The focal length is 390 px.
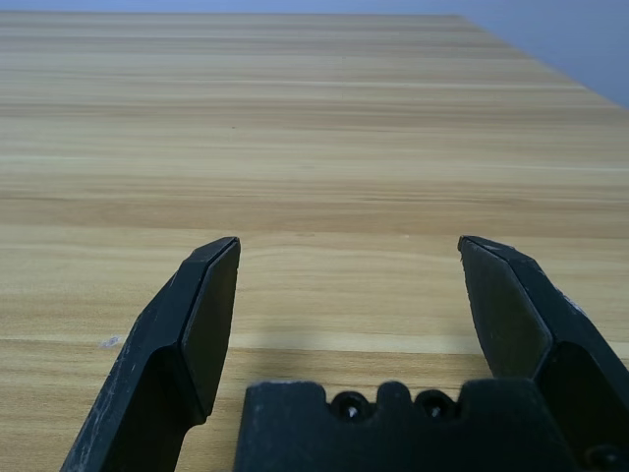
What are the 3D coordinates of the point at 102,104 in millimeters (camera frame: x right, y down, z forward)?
(-210, -133, 388)

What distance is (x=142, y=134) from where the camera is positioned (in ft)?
1.090

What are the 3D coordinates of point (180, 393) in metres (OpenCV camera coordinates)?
(-0.028, 0.034, 0.082)

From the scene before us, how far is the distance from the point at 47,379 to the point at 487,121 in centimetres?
38.5

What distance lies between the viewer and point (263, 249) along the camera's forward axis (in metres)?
0.204

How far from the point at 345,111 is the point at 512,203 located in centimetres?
19.5

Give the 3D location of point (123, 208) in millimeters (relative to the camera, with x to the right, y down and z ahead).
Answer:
(-114, -16, 236)

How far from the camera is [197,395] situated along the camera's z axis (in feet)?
0.275

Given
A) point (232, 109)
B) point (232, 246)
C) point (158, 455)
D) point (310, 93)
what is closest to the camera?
point (158, 455)

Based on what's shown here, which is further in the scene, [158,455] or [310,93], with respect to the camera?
[310,93]

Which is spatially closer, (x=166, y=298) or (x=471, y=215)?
(x=166, y=298)

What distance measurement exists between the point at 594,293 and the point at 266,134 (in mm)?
259

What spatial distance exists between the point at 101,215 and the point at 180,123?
0.152m

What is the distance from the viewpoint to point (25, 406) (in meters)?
0.131

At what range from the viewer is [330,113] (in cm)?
37.8

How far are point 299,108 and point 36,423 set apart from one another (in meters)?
0.331

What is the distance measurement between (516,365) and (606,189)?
240 millimetres

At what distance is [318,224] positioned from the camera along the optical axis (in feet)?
0.731

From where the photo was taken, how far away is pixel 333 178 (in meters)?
0.270

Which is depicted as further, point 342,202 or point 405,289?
point 342,202

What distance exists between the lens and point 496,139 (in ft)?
1.091

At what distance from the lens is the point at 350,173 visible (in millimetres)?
276

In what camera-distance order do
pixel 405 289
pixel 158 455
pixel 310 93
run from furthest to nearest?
pixel 310 93, pixel 405 289, pixel 158 455
